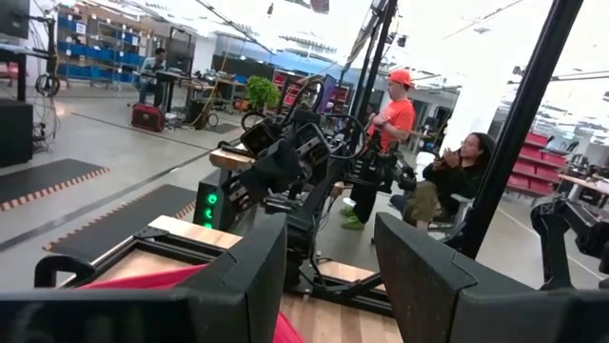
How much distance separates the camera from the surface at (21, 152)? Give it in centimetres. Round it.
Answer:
The camera is 292 centimetres from the surface at (21, 152).
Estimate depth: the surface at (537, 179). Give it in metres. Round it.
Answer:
Depth: 5.33 metres.
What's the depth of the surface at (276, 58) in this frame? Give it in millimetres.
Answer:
Close to 5588 millimetres.
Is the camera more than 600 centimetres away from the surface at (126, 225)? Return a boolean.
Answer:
False
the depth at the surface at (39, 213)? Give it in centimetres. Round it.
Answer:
224 centimetres or so.
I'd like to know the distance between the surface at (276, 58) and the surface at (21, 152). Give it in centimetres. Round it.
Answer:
Approximately 393 centimetres.
